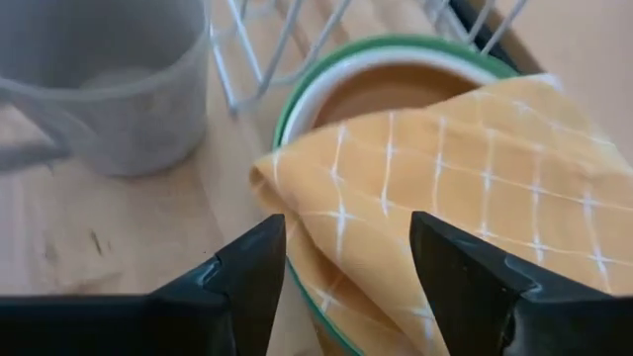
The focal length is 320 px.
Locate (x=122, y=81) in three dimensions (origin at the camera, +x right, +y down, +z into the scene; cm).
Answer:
(-14.0, -7.0, 22.8)

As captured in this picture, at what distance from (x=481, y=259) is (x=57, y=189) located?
0.747ft

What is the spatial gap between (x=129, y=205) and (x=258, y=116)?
4.31 inches

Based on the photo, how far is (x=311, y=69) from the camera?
21.9 centimetres

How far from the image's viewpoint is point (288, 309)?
19.2cm

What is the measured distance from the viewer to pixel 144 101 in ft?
0.465

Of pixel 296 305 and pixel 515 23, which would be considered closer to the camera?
pixel 296 305

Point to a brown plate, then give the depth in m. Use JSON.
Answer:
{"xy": [397, 84], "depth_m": 0.253}

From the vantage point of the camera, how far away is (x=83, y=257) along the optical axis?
0.180m

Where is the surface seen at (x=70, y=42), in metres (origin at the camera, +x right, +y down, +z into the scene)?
(-0.150, -0.083, 0.193)

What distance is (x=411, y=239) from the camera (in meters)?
0.104

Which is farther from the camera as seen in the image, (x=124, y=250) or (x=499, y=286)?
(x=124, y=250)

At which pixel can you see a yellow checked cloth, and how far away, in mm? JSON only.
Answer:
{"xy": [465, 178], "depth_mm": 197}

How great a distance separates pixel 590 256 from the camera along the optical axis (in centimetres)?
19.3

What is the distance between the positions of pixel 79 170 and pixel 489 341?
23.1 centimetres

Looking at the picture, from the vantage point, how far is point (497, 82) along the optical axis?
23.8 cm

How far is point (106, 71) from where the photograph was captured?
0.738 ft

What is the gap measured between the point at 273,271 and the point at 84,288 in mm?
147

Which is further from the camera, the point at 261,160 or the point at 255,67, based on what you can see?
the point at 255,67
